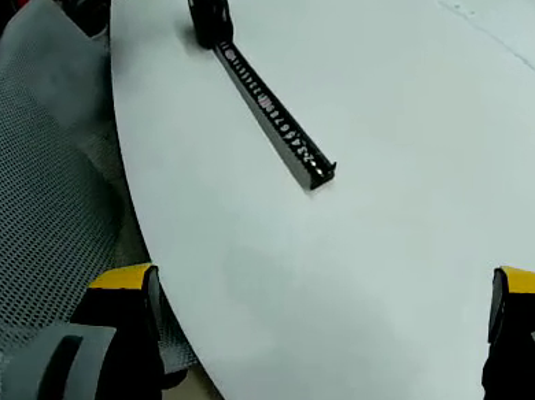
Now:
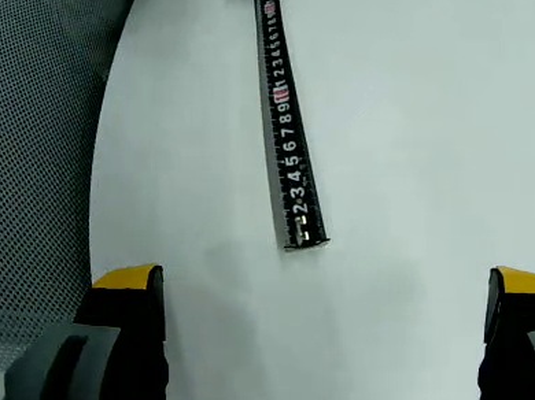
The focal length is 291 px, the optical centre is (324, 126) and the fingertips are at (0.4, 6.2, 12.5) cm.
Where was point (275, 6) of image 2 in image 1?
[233, 51]
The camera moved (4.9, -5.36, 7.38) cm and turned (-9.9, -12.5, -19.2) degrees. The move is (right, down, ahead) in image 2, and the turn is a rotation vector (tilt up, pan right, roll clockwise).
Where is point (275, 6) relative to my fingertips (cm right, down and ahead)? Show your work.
Match in image 1: (233, 51)
Lens distortion: small
Without the rotation = (233, 51) rotated by (9.9, 12.5, 19.2) degrees = (333, -18)
Parallax in x = 333 - 275 = 58 px
Pixels from centre = 333 - 324 = 9 px
Depth = (focal length * move right - pixels from centre * move ahead) / parallax = (291 * 4.9 - 9 * 7.38) / 58 = (1425.9 - 66.42) / 58 = 1359.48 / 58 = 23.4 cm
Right of the camera ≈ -4.3 cm
Down from the camera ≈ -10.5 cm
Offset = (right, down, depth) - fingertips = (-4.3, -10.5, 23.4) - (0.4, 6.2, 12.5) = (-4.7, -16.7, 10.9) cm
Between the fingers? no
